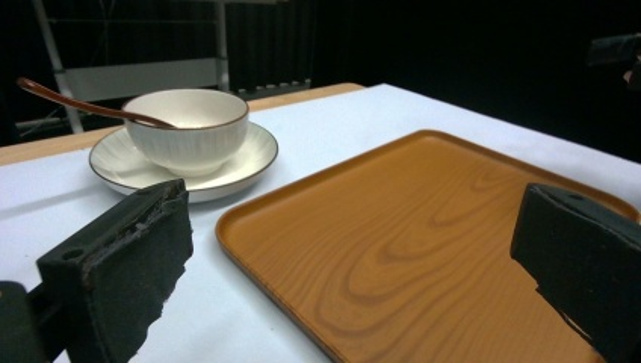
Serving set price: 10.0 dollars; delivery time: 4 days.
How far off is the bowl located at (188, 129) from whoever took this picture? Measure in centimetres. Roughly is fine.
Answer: 27 cm.
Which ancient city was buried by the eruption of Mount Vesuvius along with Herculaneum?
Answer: Pompeii
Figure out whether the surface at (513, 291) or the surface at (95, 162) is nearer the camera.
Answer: The surface at (513, 291).
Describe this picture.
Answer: A pale bowl holding a brown spoon sits on a plate beside a brown wood-grain tray on a white-covered table, with black gripper fingers in the foreground.
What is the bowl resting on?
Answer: A pale plate or saucer.
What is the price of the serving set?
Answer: The serving set costs 10.0 dollars.
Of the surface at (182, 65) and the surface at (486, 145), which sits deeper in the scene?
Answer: The surface at (182, 65).
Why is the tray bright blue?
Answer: The tray isn't blue; it is brown with a wood-grain pattern.
